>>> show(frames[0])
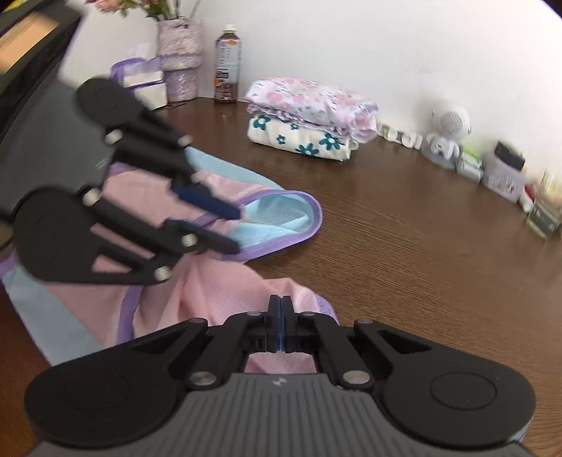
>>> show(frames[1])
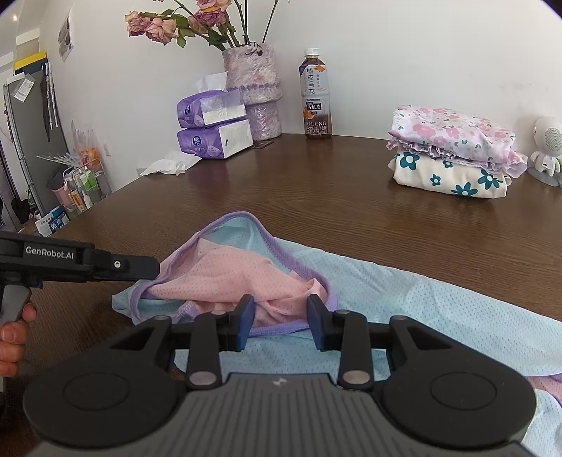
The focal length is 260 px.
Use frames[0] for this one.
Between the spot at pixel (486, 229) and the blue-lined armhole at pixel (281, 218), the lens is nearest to the blue-lined armhole at pixel (281, 218).
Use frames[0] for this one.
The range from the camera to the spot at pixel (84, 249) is 88 millimeters.
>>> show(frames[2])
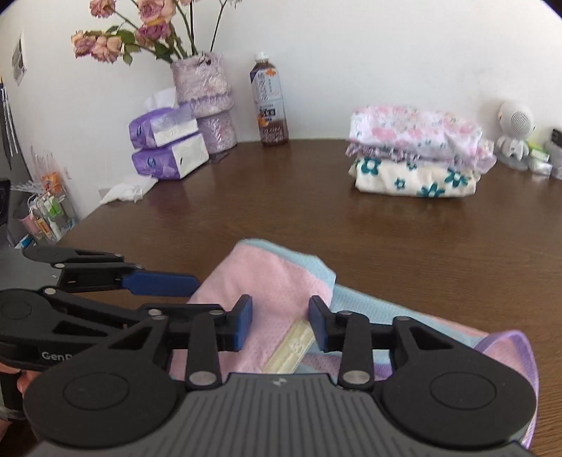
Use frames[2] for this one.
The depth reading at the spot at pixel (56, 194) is 1237 millimeters.
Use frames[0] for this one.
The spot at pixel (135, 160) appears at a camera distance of 127 millimeters.
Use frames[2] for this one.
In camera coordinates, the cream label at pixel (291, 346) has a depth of 146 millimeters.
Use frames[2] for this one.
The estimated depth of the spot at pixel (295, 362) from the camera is 144 millimeters.
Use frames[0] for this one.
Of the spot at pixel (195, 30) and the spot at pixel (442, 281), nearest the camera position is the spot at pixel (442, 281).
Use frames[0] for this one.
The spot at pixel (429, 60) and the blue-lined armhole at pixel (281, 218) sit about 485 millimeters from each other.
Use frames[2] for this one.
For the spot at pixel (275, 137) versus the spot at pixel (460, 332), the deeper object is the spot at pixel (275, 137).
